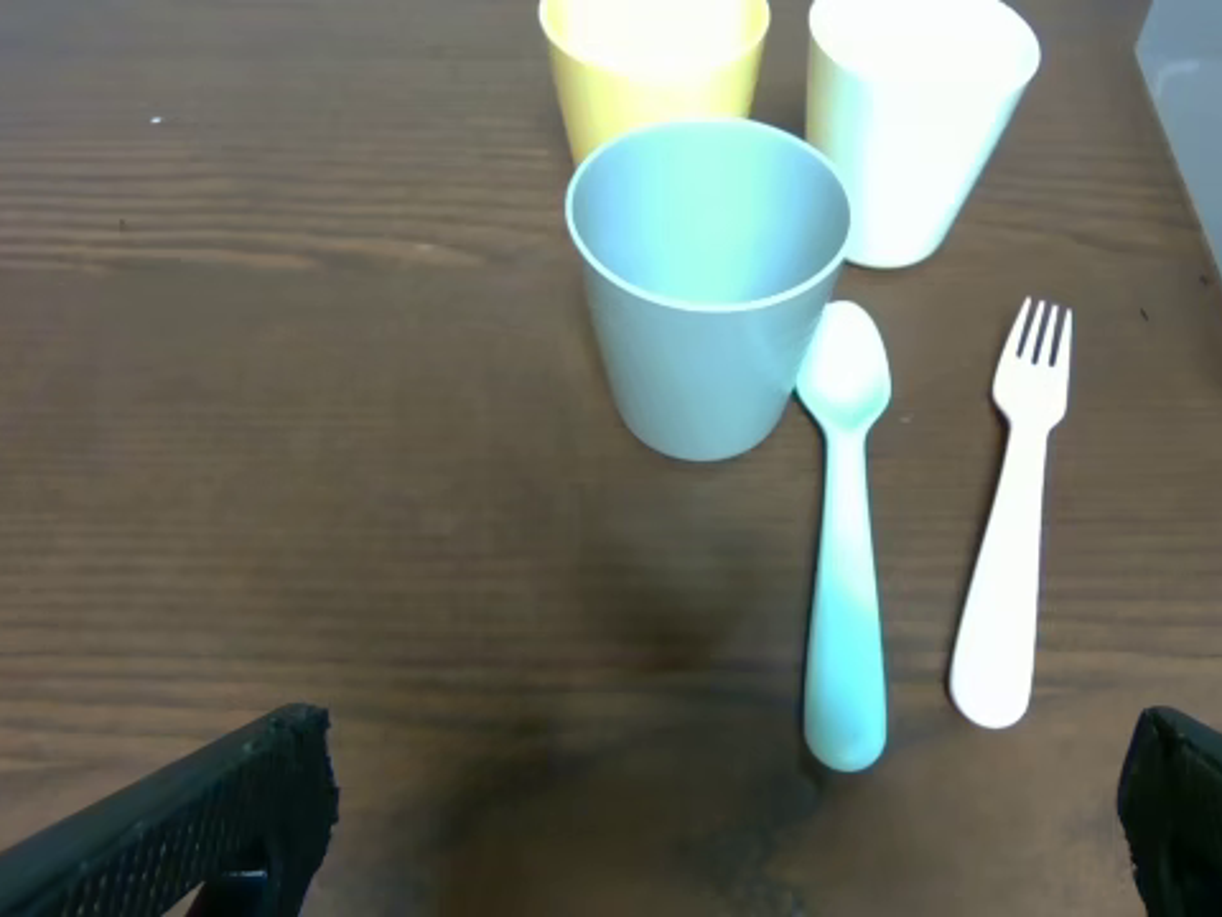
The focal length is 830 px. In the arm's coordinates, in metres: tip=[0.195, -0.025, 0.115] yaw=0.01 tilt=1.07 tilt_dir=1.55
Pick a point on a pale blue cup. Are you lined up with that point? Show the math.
Pale blue cup: at (709, 281)
Spot straight below the gripper: (676, 904)
Offset right in the image ≈ 0.004 m
Offset up in the image ≈ 0.181 m
Image right, in the arm's axes = (cos(yaw), sin(yaw)) = (cos(0.01), sin(0.01)) = (1.000, 0.010)
Image up, in the arm's axes = (-sin(yaw), cos(yaw)) = (-0.010, 1.000)
Move = offset right * image right + offset up * image up = 0.004 * (1.000, 0.010) + 0.181 * (-0.010, 1.000) = (0.002, 0.181) m
Target = tip + move = (0.195, -0.025) + (0.002, 0.181) = (0.197, 0.156) m
Length of the move = sqrt(0.002^2 + 0.181^2) = 0.181 m
Lined up (within 0.02 m)? 0.181 >= 0.02, so no
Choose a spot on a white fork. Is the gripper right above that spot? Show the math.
White fork: at (1011, 533)
Spot straight below the gripper: (676, 904)
Offset right in the image ≈ 0.101 m
Offset up in the image ≈ 0.103 m
Image right, in the arm's axes = (cos(yaw), sin(yaw)) = (cos(0.01), sin(0.01)) = (1.000, 0.010)
Image up, in the arm's axes = (-sin(yaw), cos(yaw)) = (-0.010, 1.000)
Move = offset right * image right + offset up * image up = 0.101 * (1.000, 0.010) + 0.103 * (-0.010, 1.000) = (0.100, 0.104) m
Target = tip + move = (0.195, -0.025) + (0.100, 0.104) = (0.295, 0.079) m
Length of the move = sqrt(0.100^2 + 0.104^2) = 0.144 m
Lined up (within 0.02 m)? 0.144 >= 0.02, so no
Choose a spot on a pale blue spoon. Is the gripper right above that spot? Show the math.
Pale blue spoon: at (843, 561)
Spot straight below the gripper: (676, 904)
Offset right in the image ≈ 0.047 m
Offset up in the image ≈ 0.092 m
Image right, in the arm's axes = (cos(yaw), sin(yaw)) = (cos(0.01), sin(0.01)) = (1.000, 0.010)
Image up, in the arm's axes = (-sin(yaw), cos(yaw)) = (-0.010, 1.000)
Move = offset right * image right + offset up * image up = 0.047 * (1.000, 0.010) + 0.092 * (-0.010, 1.000) = (0.046, 0.092) m
Target = tip + move = (0.195, -0.025) + (0.046, 0.092) = (0.241, 0.067) m
Length of the move = sqrt(0.046^2 + 0.092^2) = 0.103 m
Lined up (within 0.02 m)? 0.103 >= 0.02, so no
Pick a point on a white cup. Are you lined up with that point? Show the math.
White cup: at (917, 115)
Spot straight below the gripper: (676, 904)
Offset right in the image ≈ 0.066 m
Offset up in the image ≈ 0.210 m
Image right, in the arm's axes = (cos(yaw), sin(yaw)) = (cos(0.01), sin(0.01)) = (1.000, 0.010)
Image up, in the arm's axes = (-sin(yaw), cos(yaw)) = (-0.010, 1.000)
Move = offset right * image right + offset up * image up = 0.066 * (1.000, 0.010) + 0.210 * (-0.010, 1.000) = (0.064, 0.211) m
Target = tip + move = (0.195, -0.025) + (0.064, 0.211) = (0.259, 0.186) m
Length of the move = sqrt(0.064^2 + 0.211^2) = 0.220 m
Lined up (within 0.02 m)? 0.220 >= 0.02, so no
